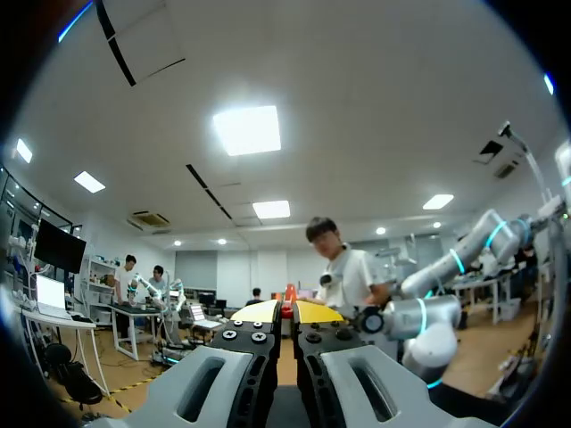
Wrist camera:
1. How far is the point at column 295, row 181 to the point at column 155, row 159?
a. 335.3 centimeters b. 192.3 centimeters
b. 192.3 centimeters
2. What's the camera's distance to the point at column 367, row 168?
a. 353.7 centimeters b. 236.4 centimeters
b. 236.4 centimeters
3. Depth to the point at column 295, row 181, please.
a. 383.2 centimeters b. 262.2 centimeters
b. 262.2 centimeters
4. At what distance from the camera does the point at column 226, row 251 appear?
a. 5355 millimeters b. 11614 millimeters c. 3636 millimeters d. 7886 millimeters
a. 5355 millimeters
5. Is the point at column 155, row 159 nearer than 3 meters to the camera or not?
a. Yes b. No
a. Yes
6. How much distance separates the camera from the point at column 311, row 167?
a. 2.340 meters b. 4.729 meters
a. 2.340 meters
